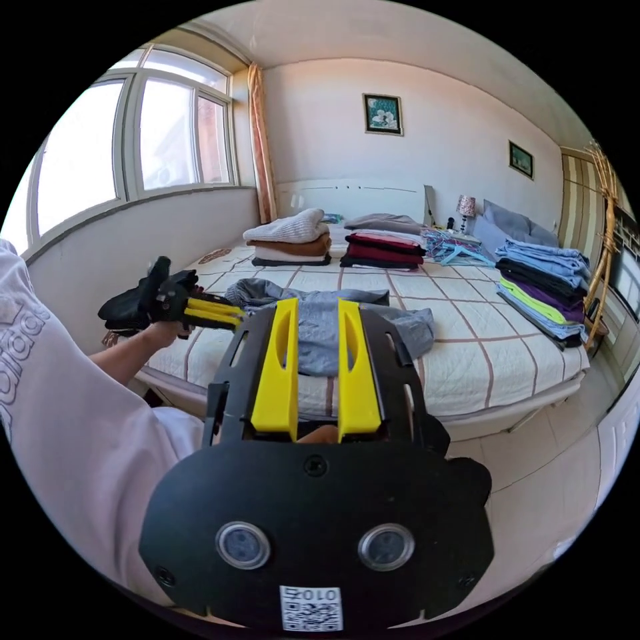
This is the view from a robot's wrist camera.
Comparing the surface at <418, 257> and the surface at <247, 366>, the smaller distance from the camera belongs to the surface at <247, 366>.
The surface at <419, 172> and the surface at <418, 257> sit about 191.6 centimeters from each other.
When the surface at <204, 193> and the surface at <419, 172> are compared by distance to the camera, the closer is the surface at <204, 193>.
